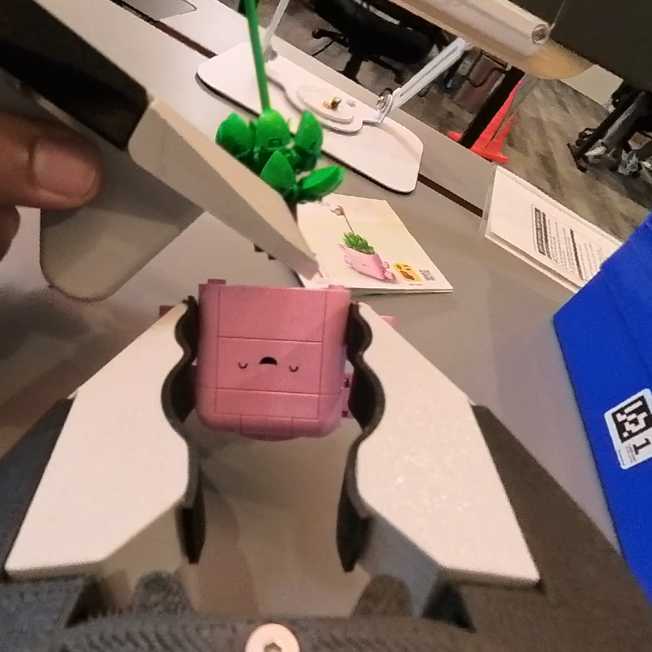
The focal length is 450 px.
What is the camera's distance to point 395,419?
89 millimetres

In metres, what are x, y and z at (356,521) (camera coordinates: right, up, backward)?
(0.005, -0.033, -0.075)

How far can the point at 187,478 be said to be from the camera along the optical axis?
0.072 meters

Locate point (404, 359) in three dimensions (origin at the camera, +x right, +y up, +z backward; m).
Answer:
(0.018, -0.008, -0.107)

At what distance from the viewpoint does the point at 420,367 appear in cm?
10.5

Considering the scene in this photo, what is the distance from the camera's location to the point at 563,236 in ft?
1.755

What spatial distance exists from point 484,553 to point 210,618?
1.55 inches

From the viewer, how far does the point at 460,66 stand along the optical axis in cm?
387.2

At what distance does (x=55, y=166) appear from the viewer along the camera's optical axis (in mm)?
102

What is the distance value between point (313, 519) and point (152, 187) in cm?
13.7

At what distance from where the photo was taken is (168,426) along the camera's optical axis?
8.1 centimetres

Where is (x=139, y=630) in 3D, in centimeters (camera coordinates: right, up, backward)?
(-2.2, -3.5, -4.8)

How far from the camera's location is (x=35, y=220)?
212mm

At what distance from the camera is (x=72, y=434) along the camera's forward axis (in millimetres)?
77
